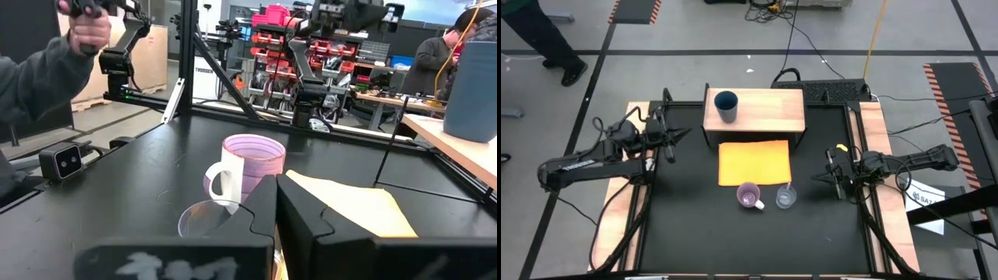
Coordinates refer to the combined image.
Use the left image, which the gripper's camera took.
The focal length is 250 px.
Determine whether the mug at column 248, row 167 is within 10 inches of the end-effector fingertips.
yes
